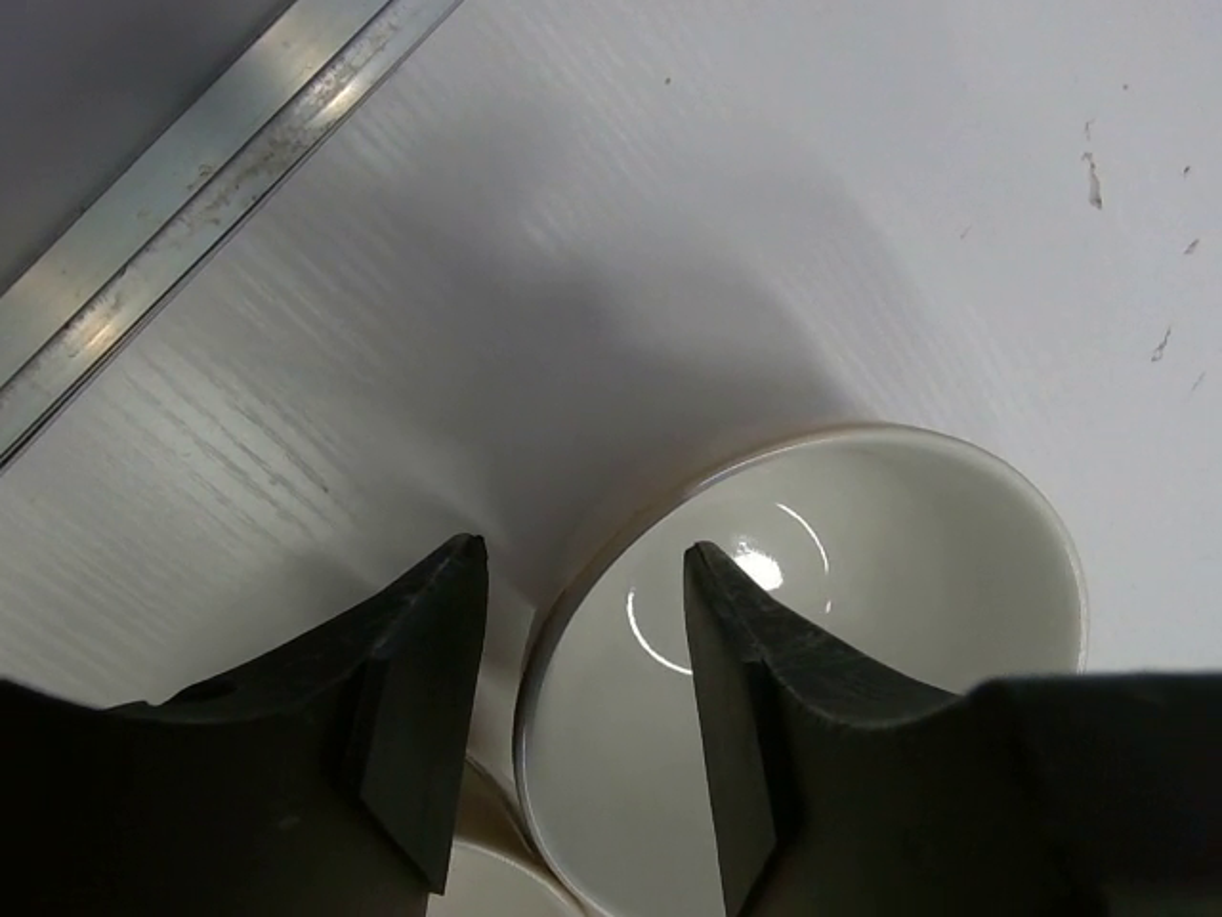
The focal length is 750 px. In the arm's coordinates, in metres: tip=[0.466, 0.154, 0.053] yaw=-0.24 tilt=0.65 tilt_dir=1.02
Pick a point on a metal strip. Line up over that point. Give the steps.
Metal strip: at (69, 339)
Going straight down, the gripper lands at: (561, 500)
Error right in the image ≈ -0.099 m
Error up in the image ≈ 0.042 m
Image right, in the arm's axes = (cos(yaw), sin(yaw)) = (cos(-0.24), sin(-0.24)) = (0.971, -0.238)
Image up, in the arm's axes = (-sin(yaw), cos(yaw)) = (0.238, 0.971)
Move = error right × image right + error up × image up = -0.099 × (0.971, -0.238) + 0.042 × (0.238, 0.971) = (-0.086, 0.064) m
New position = tip + move = (0.466, 0.154) + (-0.086, 0.064) = (0.380, 0.218) m
Length of the move = √((-0.086)² + 0.064²) = 0.107 m
Lined up before moving (within 0.02 m)? 0.107 ≥ 0.02, so no
